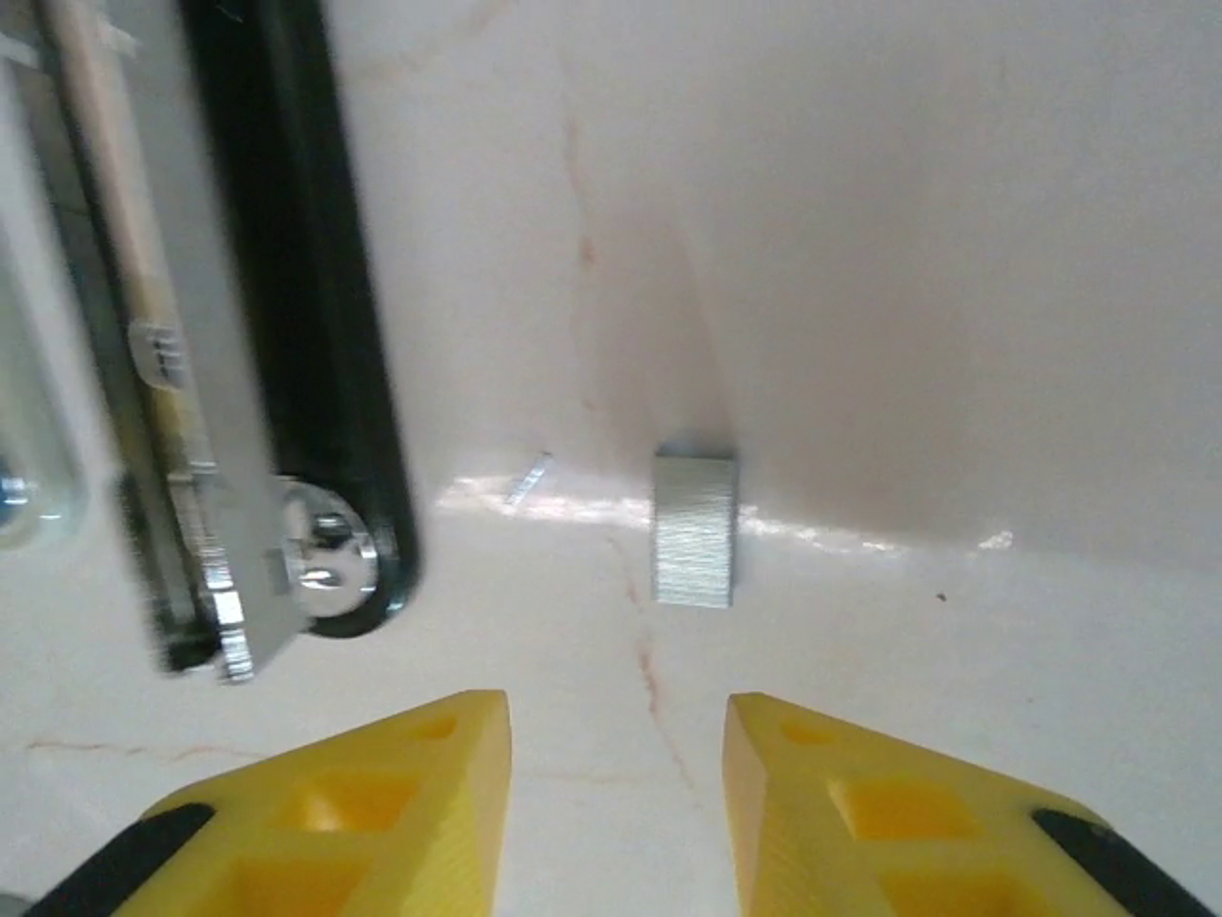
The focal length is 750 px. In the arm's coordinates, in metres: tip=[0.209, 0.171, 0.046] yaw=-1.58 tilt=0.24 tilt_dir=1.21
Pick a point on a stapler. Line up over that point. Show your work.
Stapler: at (293, 287)
Spot straight below the gripper: (665, 579)
Gap right in the image ≈ -0.054 m
Gap up in the image ≈ 0.049 m
Image right, in the arm's axes = (cos(yaw), sin(yaw)) = (cos(-1.58), sin(-1.58)) = (-0.009, -1.000)
Image up, in the arm's axes = (-sin(yaw), cos(yaw)) = (1.000, -0.009)
Move = gap right × image right + gap up × image up = -0.054 × (-0.009, -1.000) + 0.049 × (1.000, -0.009) = (0.049, 0.054) m
Goal = tip + move = (0.209, 0.171) + (0.049, 0.054) = (0.258, 0.225) m
Distance to move = √(0.049² + 0.054²) = 0.073 m
Lined up before the move (within 0.02 m)? 0.073 ≥ 0.02, so no
